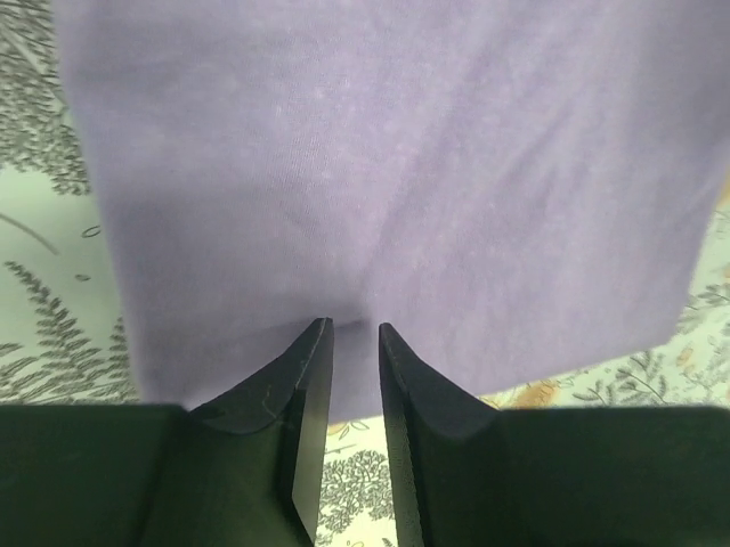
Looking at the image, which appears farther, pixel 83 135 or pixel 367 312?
pixel 367 312

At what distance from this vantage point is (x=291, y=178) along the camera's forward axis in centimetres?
13.2

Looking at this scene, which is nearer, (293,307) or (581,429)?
(581,429)

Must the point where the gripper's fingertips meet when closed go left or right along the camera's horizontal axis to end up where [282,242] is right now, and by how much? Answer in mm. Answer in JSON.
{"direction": "left", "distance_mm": 21}

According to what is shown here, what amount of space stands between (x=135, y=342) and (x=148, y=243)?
0.035 metres

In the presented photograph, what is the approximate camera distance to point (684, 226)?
8.12 inches

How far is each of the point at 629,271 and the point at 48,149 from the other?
224 mm

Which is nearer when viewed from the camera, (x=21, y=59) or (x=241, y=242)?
(x=21, y=59)

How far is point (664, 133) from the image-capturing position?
0.574 ft

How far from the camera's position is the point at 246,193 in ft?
0.422

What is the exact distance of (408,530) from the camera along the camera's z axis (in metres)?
0.072

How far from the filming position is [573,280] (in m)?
0.192

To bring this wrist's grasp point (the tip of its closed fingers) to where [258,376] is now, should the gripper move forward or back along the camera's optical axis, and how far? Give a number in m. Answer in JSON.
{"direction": "back", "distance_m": 0.054}

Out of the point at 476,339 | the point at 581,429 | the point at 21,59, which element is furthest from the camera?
the point at 476,339

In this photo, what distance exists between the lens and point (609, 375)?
25.7 cm

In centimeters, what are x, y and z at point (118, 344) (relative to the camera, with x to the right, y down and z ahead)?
(-7.5, 2.1, 14.0)

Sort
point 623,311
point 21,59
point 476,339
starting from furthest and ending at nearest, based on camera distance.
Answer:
point 623,311
point 476,339
point 21,59

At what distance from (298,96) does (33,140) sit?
0.066m

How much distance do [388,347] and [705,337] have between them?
0.267 m

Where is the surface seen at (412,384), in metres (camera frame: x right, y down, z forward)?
(0.011, 0.021, 0.090)

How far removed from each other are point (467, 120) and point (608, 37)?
0.193ft

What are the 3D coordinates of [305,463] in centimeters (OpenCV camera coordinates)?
(-0.9, 3.2, 7.8)

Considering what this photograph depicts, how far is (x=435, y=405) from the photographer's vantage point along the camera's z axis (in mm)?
79

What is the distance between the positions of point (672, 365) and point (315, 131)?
0.912ft

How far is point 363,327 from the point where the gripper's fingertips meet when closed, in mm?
13

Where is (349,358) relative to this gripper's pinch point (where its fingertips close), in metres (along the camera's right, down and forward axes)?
(-0.001, 0.013, 0.021)

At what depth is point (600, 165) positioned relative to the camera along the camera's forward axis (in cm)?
17.3
